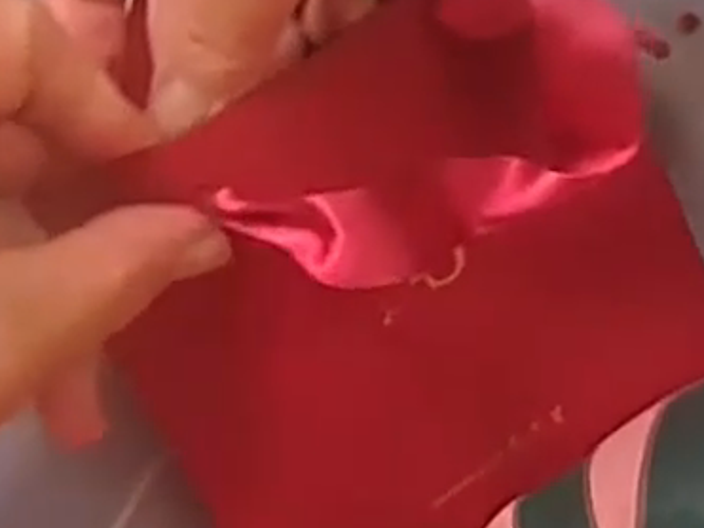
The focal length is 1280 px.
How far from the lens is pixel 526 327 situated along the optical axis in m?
0.311

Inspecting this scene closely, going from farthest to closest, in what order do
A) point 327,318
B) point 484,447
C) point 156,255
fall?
point 484,447 > point 327,318 > point 156,255

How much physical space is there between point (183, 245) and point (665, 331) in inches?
5.21

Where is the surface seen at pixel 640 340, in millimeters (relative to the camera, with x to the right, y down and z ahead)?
(73, 20, 321)

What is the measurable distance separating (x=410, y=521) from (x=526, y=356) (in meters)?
0.049

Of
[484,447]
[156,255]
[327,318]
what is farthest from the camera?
[484,447]

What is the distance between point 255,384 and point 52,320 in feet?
0.226

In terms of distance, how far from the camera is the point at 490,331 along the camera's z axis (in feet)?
1.005

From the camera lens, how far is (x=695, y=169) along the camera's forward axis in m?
0.334

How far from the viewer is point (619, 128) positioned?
10.59 inches

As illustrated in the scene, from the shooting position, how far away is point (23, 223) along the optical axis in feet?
0.873

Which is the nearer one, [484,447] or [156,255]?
[156,255]

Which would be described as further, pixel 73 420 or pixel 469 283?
pixel 469 283

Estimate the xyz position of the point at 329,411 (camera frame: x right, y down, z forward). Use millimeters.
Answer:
(-5, 34, 297)

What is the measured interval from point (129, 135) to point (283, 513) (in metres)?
0.103

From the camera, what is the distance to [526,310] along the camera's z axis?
309 mm

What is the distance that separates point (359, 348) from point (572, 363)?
6.1 centimetres

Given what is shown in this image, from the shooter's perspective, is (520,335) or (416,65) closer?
(416,65)

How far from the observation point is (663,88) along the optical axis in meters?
0.333

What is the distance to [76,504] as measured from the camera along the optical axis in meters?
0.326

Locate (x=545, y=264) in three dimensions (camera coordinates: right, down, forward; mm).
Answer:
(47, 0, 309)

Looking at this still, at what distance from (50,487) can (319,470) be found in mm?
73

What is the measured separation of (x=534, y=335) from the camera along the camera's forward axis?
12.33 inches
